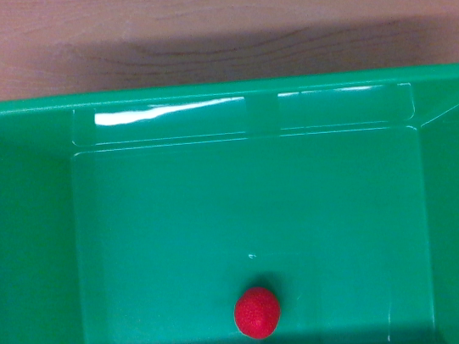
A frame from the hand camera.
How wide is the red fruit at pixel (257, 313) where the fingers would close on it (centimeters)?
About 2.6 centimeters, judging by the image.

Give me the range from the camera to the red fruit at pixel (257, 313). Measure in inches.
I'd estimate 11.7 inches.

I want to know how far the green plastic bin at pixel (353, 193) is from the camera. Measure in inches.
12.4 inches from the camera.

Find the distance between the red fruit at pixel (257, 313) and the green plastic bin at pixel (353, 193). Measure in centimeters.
roughly 9.1 centimeters

